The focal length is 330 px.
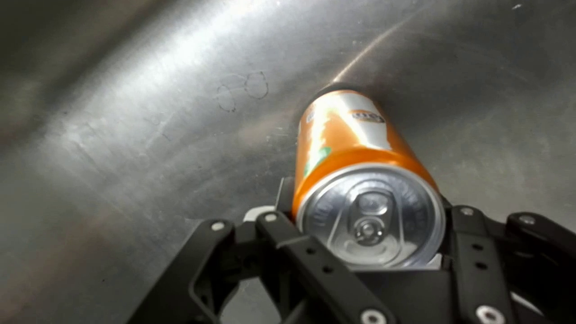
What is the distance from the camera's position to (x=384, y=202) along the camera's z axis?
123 millimetres

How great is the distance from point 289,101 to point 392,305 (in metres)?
0.142

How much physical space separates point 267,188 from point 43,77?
151 mm

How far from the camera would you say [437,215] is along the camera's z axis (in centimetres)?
12.3

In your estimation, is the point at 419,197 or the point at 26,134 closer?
the point at 419,197

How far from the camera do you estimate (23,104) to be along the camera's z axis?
0.661 feet

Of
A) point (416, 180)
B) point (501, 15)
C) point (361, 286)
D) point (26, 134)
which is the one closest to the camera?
point (361, 286)

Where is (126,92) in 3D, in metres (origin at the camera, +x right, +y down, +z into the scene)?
(-0.103, -0.044, 0.208)

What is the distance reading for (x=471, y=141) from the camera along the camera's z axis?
198 mm

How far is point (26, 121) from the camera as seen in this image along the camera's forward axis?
205 mm

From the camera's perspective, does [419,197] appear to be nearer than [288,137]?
Yes

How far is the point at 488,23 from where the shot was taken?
17.4 centimetres

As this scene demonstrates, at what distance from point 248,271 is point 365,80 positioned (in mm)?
129

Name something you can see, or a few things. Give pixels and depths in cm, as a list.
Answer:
- can (349, 135): 13.6 cm
- steel basin (158, 157): 22.6 cm

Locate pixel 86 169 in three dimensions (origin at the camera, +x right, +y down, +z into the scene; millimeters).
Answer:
(-139, 5, 225)

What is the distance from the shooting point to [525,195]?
0.673 feet

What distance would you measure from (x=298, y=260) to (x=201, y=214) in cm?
16.4

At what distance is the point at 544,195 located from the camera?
203 mm
